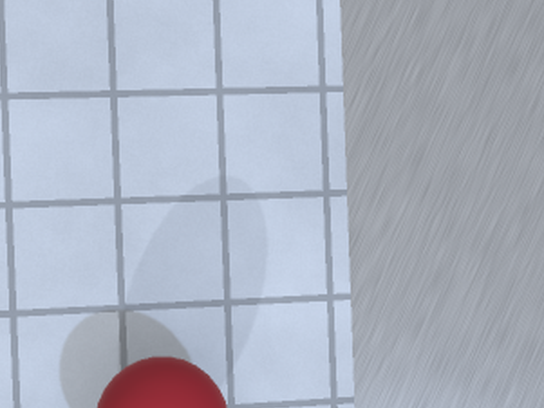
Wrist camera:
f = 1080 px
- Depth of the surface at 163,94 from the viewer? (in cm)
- 34.0 cm
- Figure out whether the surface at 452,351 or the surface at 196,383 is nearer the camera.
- the surface at 196,383
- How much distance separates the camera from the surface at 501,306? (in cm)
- 36.2 cm
